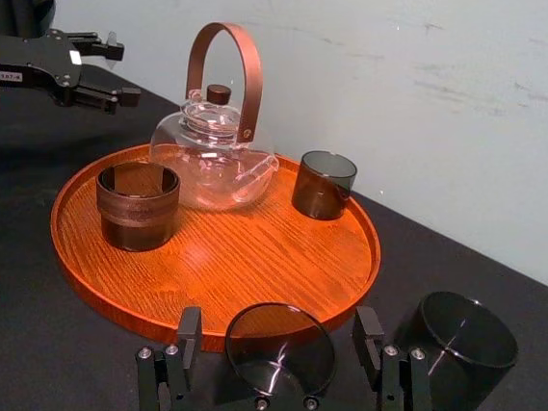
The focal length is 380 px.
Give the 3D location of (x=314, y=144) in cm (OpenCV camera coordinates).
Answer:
(5.9, -8.9, 56.0)

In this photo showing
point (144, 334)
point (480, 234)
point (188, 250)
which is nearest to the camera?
point (144, 334)

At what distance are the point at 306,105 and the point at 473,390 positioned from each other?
41.0 centimetres

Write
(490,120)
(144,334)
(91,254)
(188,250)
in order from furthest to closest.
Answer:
1. (490,120)
2. (188,250)
3. (91,254)
4. (144,334)

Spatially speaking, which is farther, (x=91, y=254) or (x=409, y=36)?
(x=409, y=36)

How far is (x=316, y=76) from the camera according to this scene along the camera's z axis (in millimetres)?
525

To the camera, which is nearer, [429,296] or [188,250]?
[429,296]

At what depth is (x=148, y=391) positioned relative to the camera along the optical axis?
14.0 centimetres

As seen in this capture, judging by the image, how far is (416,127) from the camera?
465 millimetres

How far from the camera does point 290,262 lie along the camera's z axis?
0.368 metres

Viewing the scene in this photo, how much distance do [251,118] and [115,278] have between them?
7.55 inches

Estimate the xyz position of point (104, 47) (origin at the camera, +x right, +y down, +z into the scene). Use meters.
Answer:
(-0.185, -0.172, 0.405)

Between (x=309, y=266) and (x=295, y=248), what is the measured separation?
2.8 cm

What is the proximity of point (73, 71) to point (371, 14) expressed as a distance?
0.340 metres

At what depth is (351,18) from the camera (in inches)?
18.60

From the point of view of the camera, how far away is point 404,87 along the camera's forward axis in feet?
1.505

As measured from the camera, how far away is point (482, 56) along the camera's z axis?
0.403m

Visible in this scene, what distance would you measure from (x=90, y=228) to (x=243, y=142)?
168mm

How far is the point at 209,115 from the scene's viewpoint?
398mm

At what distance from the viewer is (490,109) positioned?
0.413m

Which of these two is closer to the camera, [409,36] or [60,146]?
[409,36]

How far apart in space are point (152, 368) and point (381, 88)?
43.1cm

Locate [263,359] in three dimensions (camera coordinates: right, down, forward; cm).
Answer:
(-0.7, 10.6, 26.1)
